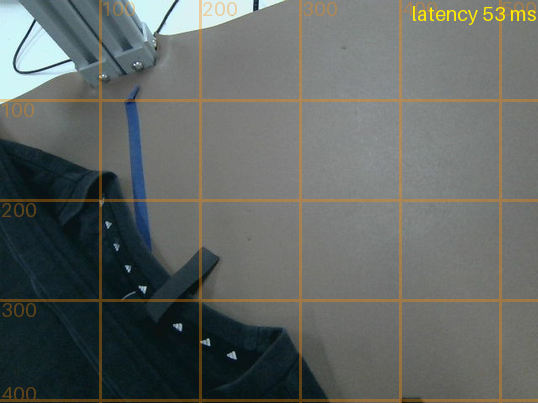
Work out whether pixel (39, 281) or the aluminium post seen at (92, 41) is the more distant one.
the aluminium post seen at (92, 41)
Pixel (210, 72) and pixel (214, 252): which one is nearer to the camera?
pixel (214, 252)
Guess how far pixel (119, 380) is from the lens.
0.231 meters
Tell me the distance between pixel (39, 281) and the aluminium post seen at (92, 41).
0.190 meters
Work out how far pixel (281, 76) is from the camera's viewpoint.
0.317 meters
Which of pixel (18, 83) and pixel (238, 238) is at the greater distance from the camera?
pixel (18, 83)
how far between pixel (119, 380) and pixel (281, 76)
0.247 meters
